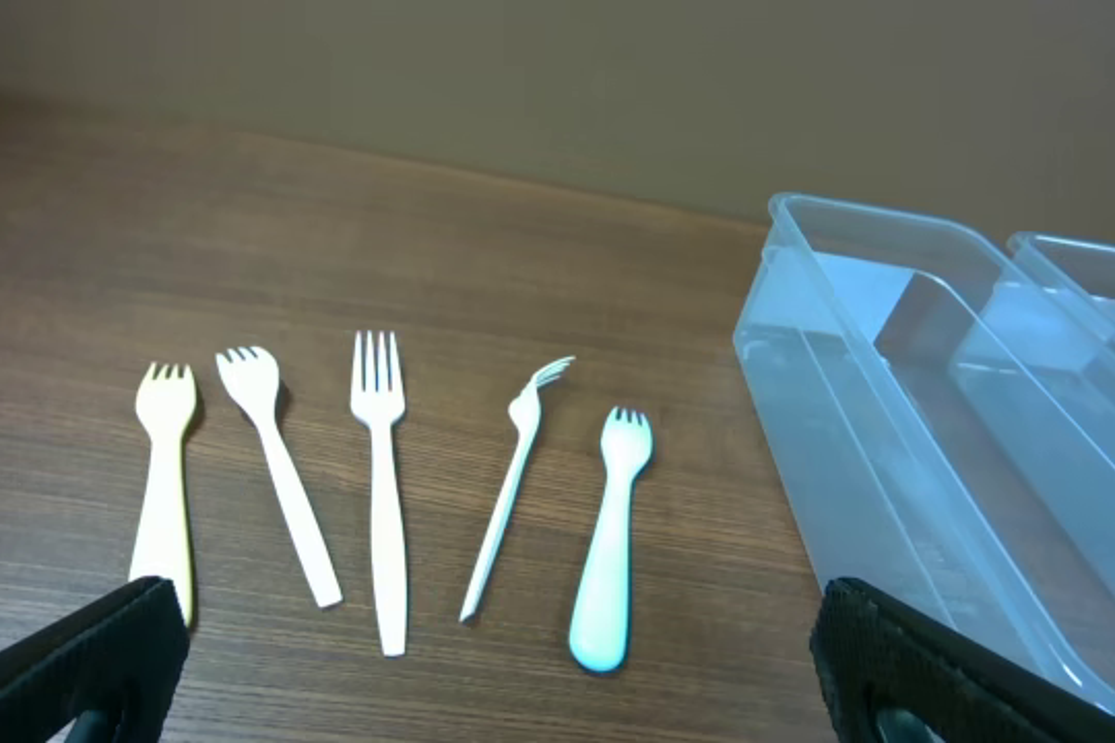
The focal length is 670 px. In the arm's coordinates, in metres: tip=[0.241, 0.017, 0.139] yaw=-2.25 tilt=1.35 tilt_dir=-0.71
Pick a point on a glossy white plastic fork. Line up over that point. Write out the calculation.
Glossy white plastic fork: at (597, 630)
Spot straight below the gripper: below the image
Error right in the image ≈ 0.061 m
Error up in the image ≈ 0.087 m
Image right, in the arm's axes = (cos(yaw), sin(yaw)) = (cos(-2.25), sin(-2.25)) = (-0.628, -0.778)
Image up, in the arm's axes = (-sin(yaw), cos(yaw)) = (0.778, -0.628)
Move = error right · image right + error up · image up = 0.061 · (-0.628, -0.778) + 0.087 · (0.778, -0.628) = (0.029, -0.102) m
Target = tip + move = (0.241, 0.017) + (0.029, -0.102) = (0.270, -0.085) m
Distance to move = √(0.029² + (-0.102)²) = 0.106 m
Lined up to begin with (within 0.02 m)? 0.106 ≥ 0.02, so no
